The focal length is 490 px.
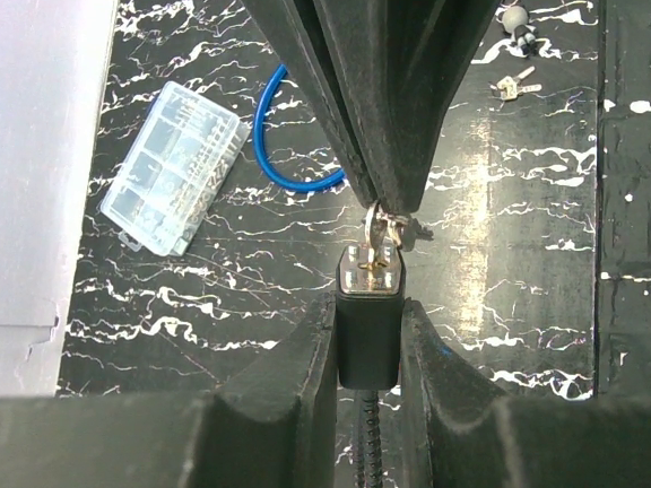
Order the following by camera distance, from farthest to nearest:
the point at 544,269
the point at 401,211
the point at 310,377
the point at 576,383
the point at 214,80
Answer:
the point at 214,80 > the point at 544,269 > the point at 576,383 > the point at 401,211 > the point at 310,377

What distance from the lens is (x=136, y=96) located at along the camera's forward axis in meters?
0.763

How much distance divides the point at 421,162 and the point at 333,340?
0.050 metres

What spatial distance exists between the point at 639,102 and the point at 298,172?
14.75 inches

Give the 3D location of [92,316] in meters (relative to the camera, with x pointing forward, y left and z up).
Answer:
(0.726, 0.328, -0.104)

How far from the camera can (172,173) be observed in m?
0.648

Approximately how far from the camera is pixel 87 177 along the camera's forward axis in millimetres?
781

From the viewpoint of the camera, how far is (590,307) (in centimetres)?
43.1

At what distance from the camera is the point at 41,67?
2.423ft

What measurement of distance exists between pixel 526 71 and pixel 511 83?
0.063ft

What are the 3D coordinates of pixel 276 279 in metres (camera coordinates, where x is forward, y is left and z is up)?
(0.594, 0.057, -0.043)

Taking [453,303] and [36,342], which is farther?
[36,342]

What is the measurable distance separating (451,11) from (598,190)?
41.1cm

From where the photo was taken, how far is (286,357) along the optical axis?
10.2cm

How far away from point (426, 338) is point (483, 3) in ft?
0.268

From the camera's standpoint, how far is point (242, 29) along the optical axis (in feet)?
2.257

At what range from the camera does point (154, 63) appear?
75.6cm

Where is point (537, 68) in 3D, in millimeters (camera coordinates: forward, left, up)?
(492, -222, 184)

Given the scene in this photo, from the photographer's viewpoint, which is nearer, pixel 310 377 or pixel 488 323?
pixel 310 377

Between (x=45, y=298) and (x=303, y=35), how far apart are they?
2.524ft

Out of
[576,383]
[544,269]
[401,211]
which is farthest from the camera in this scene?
[544,269]

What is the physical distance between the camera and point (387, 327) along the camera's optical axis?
123 mm

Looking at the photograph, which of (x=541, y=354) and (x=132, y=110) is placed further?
(x=132, y=110)
